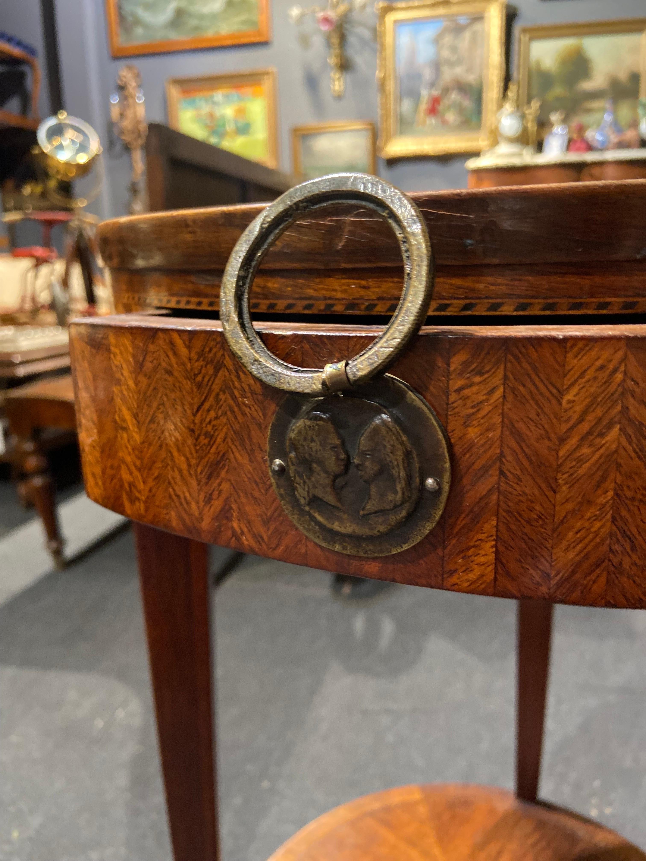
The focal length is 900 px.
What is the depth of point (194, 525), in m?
0.27
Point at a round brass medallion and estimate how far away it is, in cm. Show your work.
Pixel: (360, 467)
Opposite edges: (269, 435), (444, 497)
Size in pixels = √((444 − 269)² + (497 − 435)²) = 186 px
True size ≈ 5.0 cm
Distance = focal length × true size ÷ size in pixels = 900 × 5.0 ÷ 186 = 24.2 cm
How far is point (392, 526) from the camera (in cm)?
24.0
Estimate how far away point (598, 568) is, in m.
0.23
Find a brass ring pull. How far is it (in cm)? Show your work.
Pixel: (275, 228)
Opposite edges: (249, 371), (404, 195)
Size in pixels = √((404 − 249)² + (371 − 195)²) = 235 px
True size ≈ 6.0 cm
Distance = focal length × true size ÷ size in pixels = 900 × 6.0 ÷ 235 = 23.0 cm
